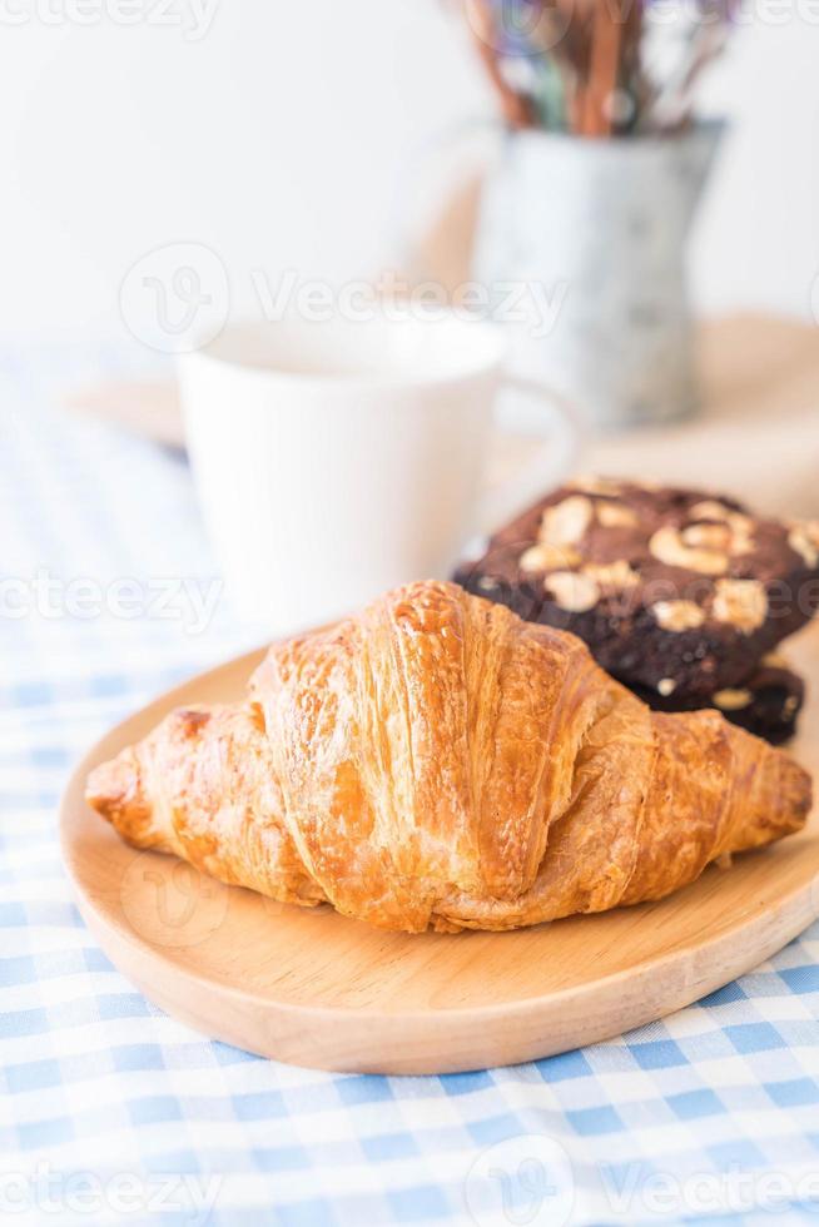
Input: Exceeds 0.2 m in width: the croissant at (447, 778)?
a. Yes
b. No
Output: b.
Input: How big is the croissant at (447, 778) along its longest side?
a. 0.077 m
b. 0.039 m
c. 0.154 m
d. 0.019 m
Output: c.
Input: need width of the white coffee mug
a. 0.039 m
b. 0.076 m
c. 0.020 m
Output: b.
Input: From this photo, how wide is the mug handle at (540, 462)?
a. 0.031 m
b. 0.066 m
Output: a.
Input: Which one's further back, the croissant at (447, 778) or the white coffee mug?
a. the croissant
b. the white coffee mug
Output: b.
